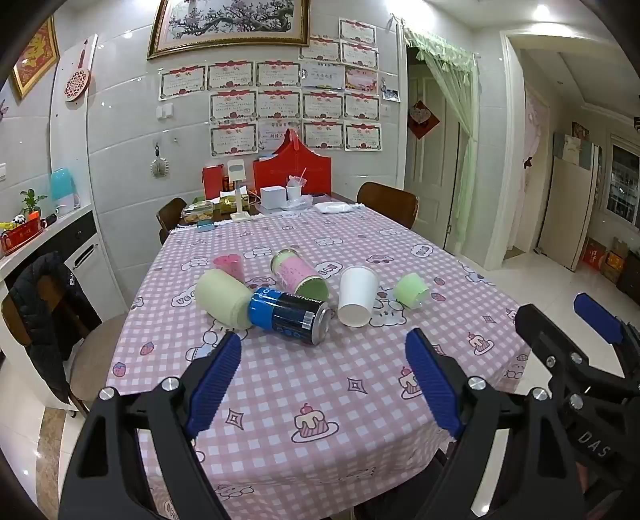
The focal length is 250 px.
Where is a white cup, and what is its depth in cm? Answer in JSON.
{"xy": [357, 296], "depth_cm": 38.4}
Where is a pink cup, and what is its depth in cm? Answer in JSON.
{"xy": [229, 265], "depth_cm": 45.0}
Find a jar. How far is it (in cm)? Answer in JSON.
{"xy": [299, 272], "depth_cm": 42.7}
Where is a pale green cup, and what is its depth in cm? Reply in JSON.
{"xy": [223, 298], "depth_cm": 35.9}
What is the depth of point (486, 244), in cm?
202.6
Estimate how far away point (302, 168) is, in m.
1.228
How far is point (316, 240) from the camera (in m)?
0.724
